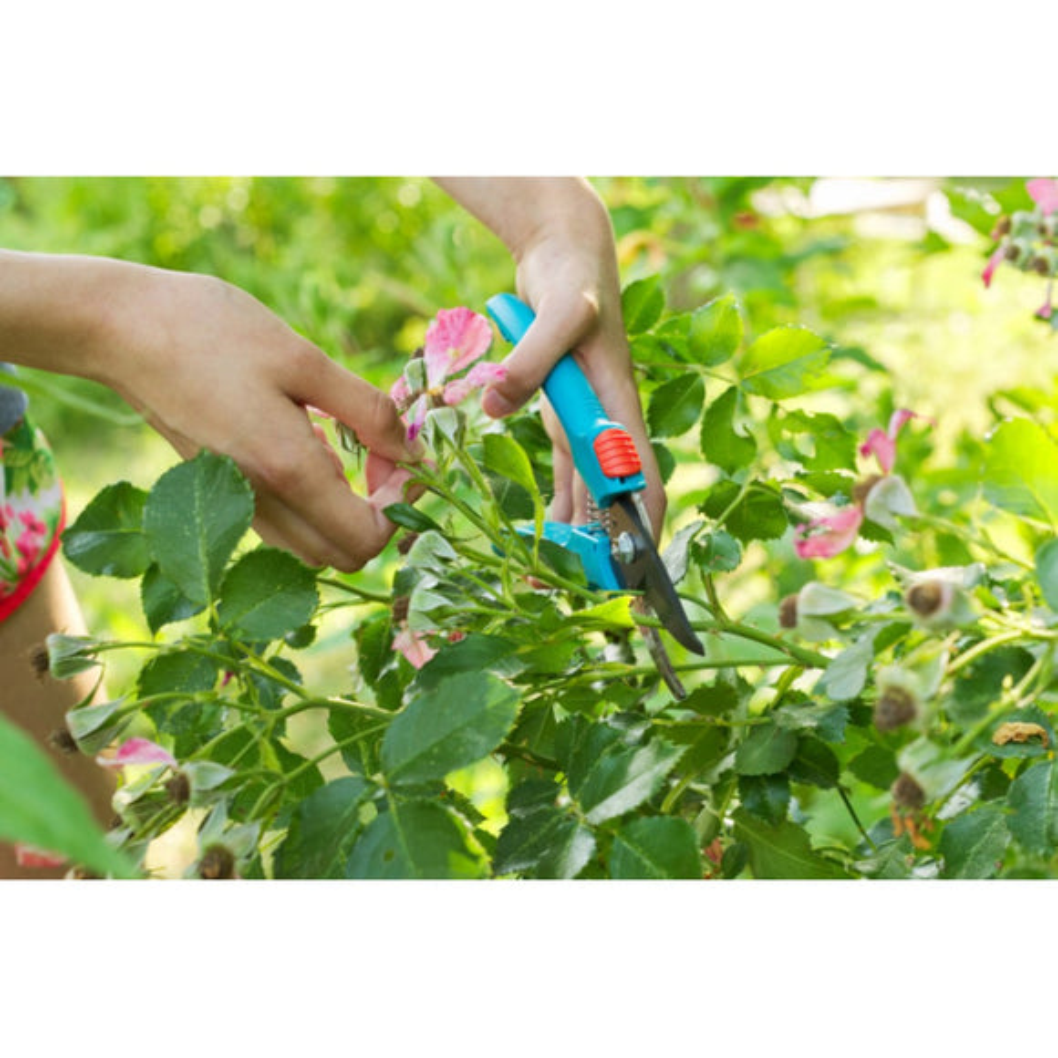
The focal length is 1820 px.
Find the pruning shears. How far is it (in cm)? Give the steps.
Location: (611, 498)
Edge pixels: (509, 294), (684, 695)
Size in the image = √((684 − 509)² + (695 − 294)²) = 438 px
Physical size ≈ 18.5 cm
Distance = focal length × physical size ÷ size in the image = 1820 × 18.5 ÷ 438 = 76.9 cm
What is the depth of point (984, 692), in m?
0.606
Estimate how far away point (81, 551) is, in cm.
73.9
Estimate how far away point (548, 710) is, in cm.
73.0
